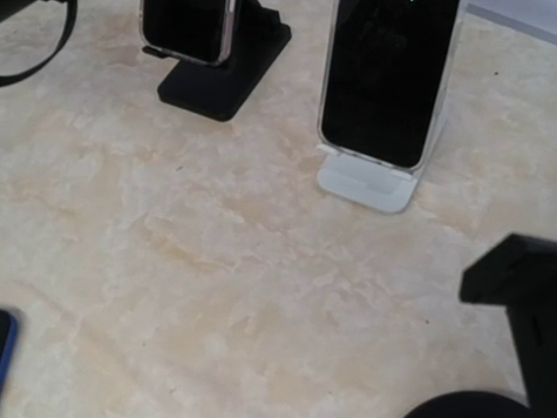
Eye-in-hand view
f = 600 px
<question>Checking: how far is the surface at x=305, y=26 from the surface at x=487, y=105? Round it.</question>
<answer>Estimated: 0.17 m.</answer>
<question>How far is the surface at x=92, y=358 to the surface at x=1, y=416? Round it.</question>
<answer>That's roughly 0.07 m.</answer>
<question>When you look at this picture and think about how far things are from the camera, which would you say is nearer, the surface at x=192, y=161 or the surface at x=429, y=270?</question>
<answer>The nearer one is the surface at x=429, y=270.</answer>
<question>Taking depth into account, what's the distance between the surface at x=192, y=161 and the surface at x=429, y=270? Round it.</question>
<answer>The distance is about 0.19 m.</answer>
